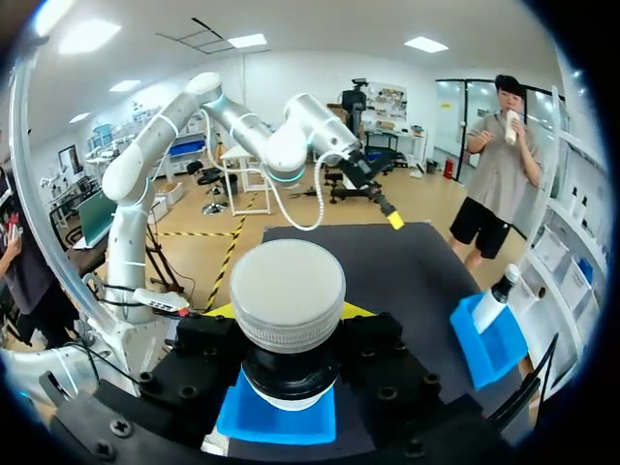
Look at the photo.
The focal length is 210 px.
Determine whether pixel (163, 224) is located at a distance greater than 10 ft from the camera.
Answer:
no
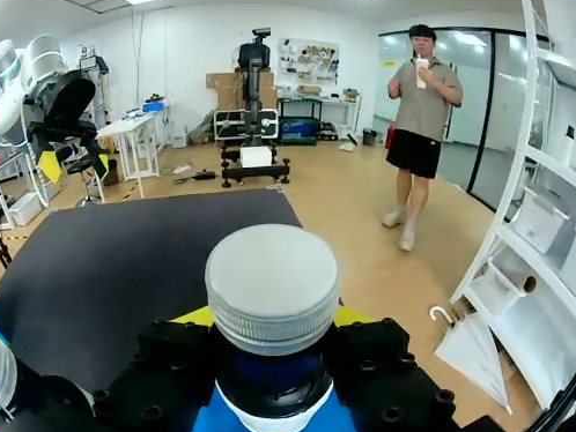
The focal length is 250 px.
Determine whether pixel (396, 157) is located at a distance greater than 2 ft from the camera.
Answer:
yes
